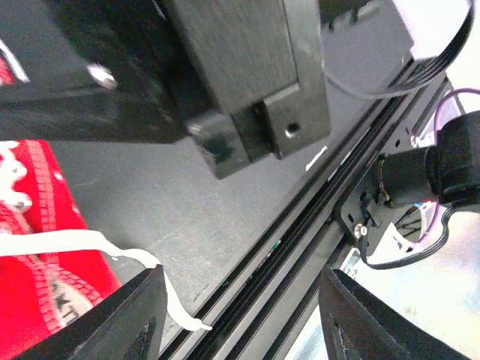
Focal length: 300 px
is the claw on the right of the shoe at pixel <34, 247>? Yep.
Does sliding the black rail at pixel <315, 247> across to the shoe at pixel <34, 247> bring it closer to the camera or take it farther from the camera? Closer.
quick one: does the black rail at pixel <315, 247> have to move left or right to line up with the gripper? Left.
